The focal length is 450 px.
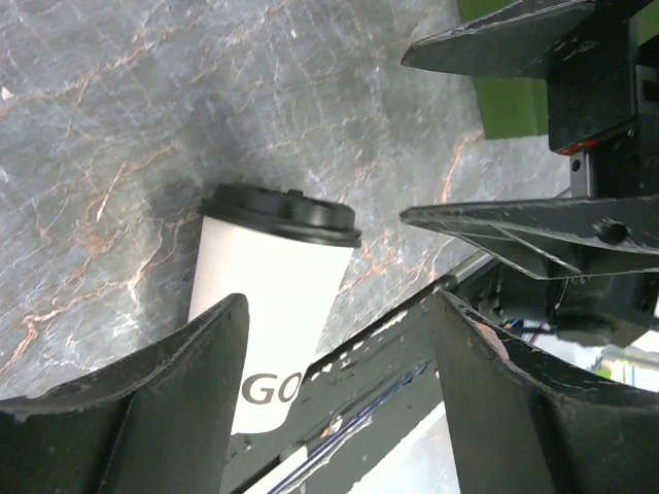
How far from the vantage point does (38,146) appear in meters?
0.21

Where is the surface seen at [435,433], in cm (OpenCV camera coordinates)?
(10.4, 18.5, 43.4)

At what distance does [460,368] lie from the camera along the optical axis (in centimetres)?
11.2

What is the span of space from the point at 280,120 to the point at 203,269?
0.12 m

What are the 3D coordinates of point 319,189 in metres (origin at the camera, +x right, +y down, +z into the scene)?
(-0.007, -0.041, 0.321)

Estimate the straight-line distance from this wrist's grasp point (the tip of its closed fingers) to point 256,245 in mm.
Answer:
74

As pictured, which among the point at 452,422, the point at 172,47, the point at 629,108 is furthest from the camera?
the point at 172,47

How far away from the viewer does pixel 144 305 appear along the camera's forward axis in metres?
0.25

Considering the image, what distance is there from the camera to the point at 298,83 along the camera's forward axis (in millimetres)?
301

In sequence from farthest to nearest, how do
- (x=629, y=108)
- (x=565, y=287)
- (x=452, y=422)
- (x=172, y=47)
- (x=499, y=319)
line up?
(x=499, y=319), (x=565, y=287), (x=172, y=47), (x=629, y=108), (x=452, y=422)

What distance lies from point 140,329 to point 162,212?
6.6 centimetres

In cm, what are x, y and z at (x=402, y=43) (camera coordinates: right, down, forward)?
(6.0, -16.7, 36.3)

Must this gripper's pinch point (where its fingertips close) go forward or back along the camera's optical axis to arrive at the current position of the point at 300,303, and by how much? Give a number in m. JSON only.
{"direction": "forward", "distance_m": 0.074}

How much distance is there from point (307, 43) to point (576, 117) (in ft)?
0.60

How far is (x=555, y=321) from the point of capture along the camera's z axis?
40.8 cm

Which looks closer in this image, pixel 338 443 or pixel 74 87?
pixel 74 87

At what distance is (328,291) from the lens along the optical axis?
9.29 inches

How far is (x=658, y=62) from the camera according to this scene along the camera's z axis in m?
0.18

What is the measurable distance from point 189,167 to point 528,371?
0.22m

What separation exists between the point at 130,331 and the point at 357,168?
195mm

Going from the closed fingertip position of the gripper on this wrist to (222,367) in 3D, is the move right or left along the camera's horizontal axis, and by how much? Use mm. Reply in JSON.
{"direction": "left", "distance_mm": 31}

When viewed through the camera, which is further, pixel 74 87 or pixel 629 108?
pixel 74 87

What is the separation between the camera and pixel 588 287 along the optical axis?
14.91 inches

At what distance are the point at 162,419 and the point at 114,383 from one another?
0.01 meters

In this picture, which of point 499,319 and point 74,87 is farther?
point 499,319

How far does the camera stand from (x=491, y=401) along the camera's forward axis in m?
0.09

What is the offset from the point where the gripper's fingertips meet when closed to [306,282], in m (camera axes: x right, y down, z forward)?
(-0.014, -0.002, 0.071)
